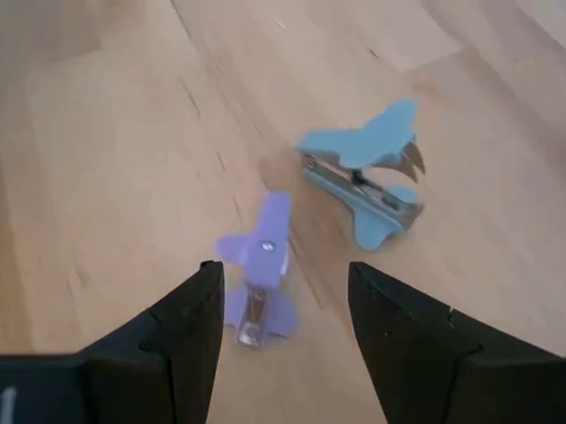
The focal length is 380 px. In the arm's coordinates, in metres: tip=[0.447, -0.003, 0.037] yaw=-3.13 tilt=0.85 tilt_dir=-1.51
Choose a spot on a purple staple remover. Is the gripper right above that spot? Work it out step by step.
Purple staple remover: at (260, 312)
Spot straight below the gripper: (287, 316)
Offset right in the picture ~ -0.010 m
Offset up in the picture ~ 0.000 m
Picture right, in the arm's axes = (cos(yaw), sin(yaw)) = (cos(-3.13), sin(-3.13)) = (-1.000, -0.012)
Picture up, in the arm's axes = (-sin(yaw), cos(yaw)) = (0.012, -1.000)
Move = offset right * picture right + offset up * picture up = -0.010 * (-1.000, -0.012) + 0.000 * (0.012, -1.000) = (0.010, 0.000) m
New position = tip + move = (0.447, -0.003) + (0.010, 0.000) = (0.457, -0.003) m
Distance to move = sqrt(0.010**2 + 0.000**2) = 0.010 m
Lined up (within 0.02 m)? 0.010 < 0.02, so yes
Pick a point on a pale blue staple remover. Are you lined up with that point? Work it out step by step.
Pale blue staple remover: at (339, 151)
Spot straight below the gripper: (287, 316)
Offset right in the picture ~ 0.020 m
Offset up in the picture ~ 0.051 m
Picture right, in the arm's axes = (cos(yaw), sin(yaw)) = (cos(-3.13), sin(-3.13)) = (-1.000, -0.012)
Picture up, in the arm's axes = (-sin(yaw), cos(yaw)) = (0.012, -1.000)
Move = offset right * picture right + offset up * picture up = 0.020 * (-1.000, -0.012) + 0.051 * (0.012, -1.000) = (-0.019, -0.051) m
New position = tip + move = (0.447, -0.003) + (-0.019, -0.051) = (0.428, -0.054) m
Distance to move = sqrt((-0.019)**2 + (-0.051)**2) = 0.054 m
Lined up (within 0.02 m)? 0.054 >= 0.02, so no
